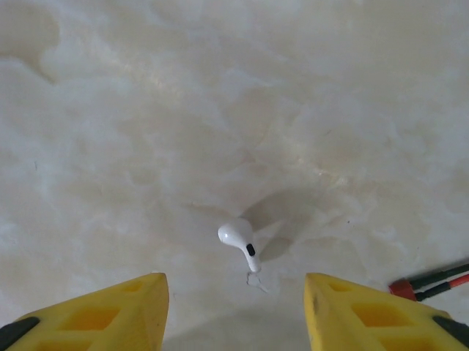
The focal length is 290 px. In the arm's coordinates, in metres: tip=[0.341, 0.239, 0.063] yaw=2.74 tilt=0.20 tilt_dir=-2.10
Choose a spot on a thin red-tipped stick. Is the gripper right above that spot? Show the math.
Thin red-tipped stick: at (431, 281)
Going straight down, the gripper lands at: (232, 221)
Error right in the picture ≈ 0.110 m
Error up in the picture ≈ -0.036 m
Picture right, in the arm's axes = (cos(yaw), sin(yaw)) = (cos(2.74), sin(2.74)) = (-0.920, 0.391)
Picture up, in the arm's axes = (-sin(yaw), cos(yaw)) = (-0.391, -0.920)
Move = error right × picture right + error up × picture up = 0.110 × (-0.920, 0.391) + (-0.036) × (-0.391, -0.920) = (-0.087, 0.076) m
Target = tip + move = (0.341, 0.239) + (-0.087, 0.076) = (0.254, 0.315) m
Length of the move = √((-0.087)² + 0.076²) = 0.116 m
Lined up (within 0.02 m)? 0.116 ≥ 0.02, so no
